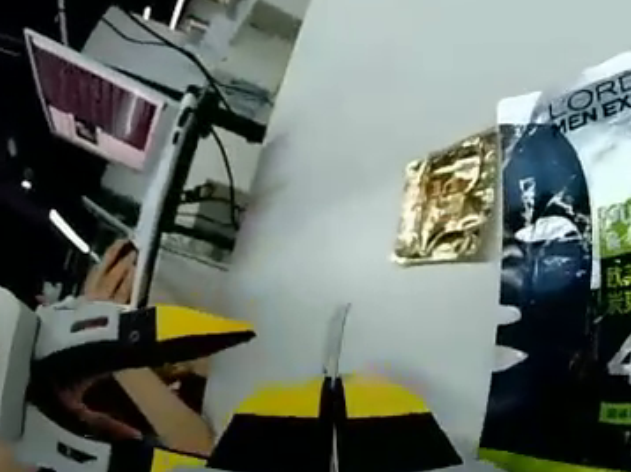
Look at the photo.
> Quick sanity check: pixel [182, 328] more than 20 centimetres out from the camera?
Nope.
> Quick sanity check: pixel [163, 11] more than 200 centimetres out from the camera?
Yep.
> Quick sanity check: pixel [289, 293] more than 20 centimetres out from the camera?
Yep.
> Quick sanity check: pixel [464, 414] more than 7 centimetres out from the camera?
Yep.
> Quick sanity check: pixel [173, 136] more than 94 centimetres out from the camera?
Nope.
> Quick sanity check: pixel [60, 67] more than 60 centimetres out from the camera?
Nope.
